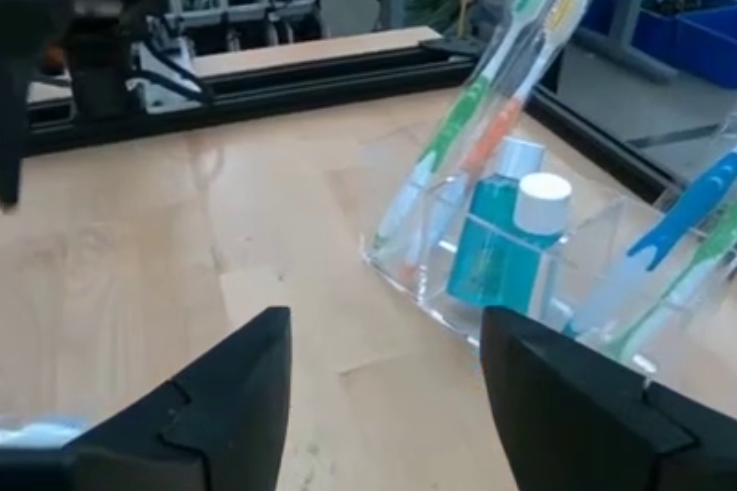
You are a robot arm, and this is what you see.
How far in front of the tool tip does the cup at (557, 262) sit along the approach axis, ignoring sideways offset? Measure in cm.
15.6
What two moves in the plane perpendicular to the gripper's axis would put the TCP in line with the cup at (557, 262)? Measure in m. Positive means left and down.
[-0.096, 0.056]
